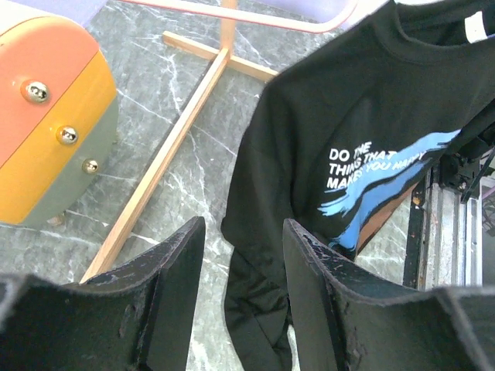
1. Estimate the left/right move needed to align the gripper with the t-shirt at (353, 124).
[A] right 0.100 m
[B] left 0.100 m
[A] right 0.100 m
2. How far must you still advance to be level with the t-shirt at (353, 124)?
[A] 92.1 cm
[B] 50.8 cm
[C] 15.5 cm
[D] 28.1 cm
[C] 15.5 cm
